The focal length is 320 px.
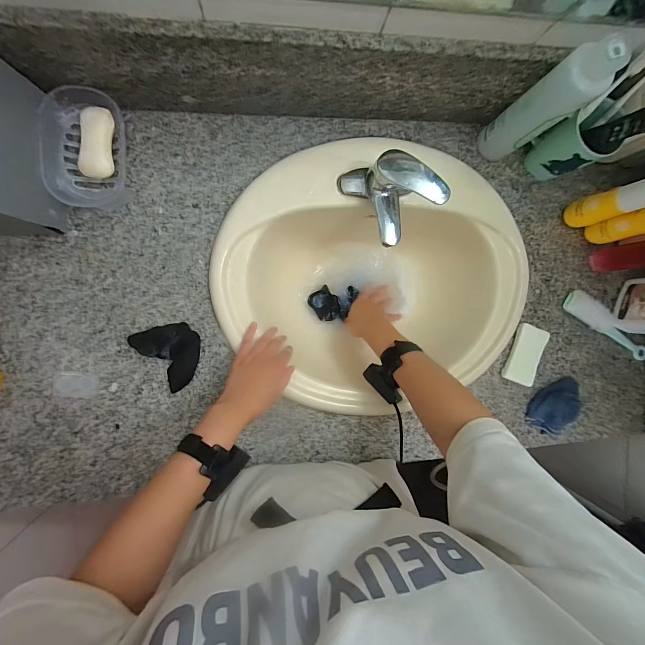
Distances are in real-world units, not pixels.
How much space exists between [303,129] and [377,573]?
0.574m

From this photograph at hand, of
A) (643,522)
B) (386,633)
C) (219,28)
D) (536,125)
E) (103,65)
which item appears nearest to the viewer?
(386,633)

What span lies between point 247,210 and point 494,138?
0.413 meters

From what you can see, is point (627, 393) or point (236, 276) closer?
point (236, 276)

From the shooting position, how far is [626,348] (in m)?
0.617

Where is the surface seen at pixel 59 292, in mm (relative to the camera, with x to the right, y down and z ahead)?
(-393, -44, 482)

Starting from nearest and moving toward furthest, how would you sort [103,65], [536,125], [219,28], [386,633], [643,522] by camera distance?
[386,633], [219,28], [103,65], [536,125], [643,522]

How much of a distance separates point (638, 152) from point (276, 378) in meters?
0.697

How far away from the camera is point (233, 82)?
0.432 m

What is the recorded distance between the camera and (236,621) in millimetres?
214

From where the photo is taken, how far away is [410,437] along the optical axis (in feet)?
1.873

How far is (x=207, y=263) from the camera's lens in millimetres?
510

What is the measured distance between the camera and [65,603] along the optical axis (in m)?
0.251

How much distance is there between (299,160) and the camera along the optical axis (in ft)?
1.698

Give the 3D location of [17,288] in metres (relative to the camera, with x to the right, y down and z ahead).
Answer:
(-0.448, -0.049, 0.474)

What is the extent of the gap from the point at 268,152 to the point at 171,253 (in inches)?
8.72

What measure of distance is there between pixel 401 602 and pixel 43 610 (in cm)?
26.6

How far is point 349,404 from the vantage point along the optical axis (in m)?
0.549

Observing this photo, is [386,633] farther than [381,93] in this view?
No

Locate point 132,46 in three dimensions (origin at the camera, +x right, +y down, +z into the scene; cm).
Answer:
(-21.5, -31.2, 36.5)

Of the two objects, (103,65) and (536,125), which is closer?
(103,65)

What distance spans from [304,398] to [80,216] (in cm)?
43.9

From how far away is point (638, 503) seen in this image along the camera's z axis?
25.49 inches
